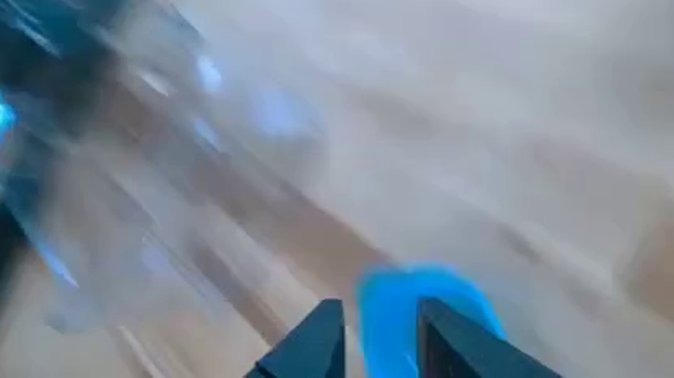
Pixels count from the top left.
The image puts the cyan cup at column 392, row 333 at a depth of 0.240 meters.
The spot at pixel column 252, row 377 and the cyan cup at column 392, row 333 are 0.180 meters apart.
From where the picture was taken, the spot at pixel column 575, row 243 is about 0.224 meters away.
